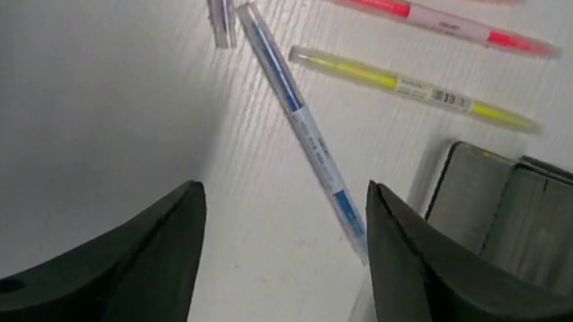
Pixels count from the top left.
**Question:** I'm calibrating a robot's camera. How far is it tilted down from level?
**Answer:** 68°

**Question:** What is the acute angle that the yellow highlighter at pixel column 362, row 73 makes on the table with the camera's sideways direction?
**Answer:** 17°

